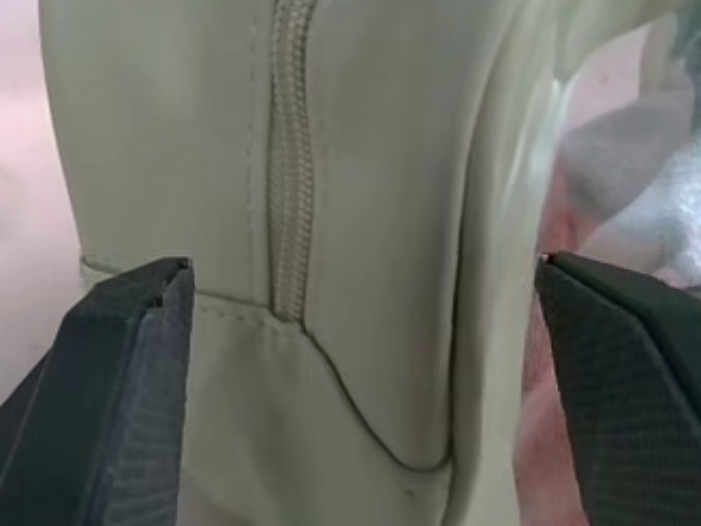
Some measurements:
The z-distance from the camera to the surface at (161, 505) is 7.6 cm.
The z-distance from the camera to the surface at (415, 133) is 11.1 cm.
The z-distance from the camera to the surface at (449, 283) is 11.3 cm.
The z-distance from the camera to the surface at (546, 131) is 11.6 cm.
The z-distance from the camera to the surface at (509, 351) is 12.1 cm.
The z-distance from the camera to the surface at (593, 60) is 12.1 cm.
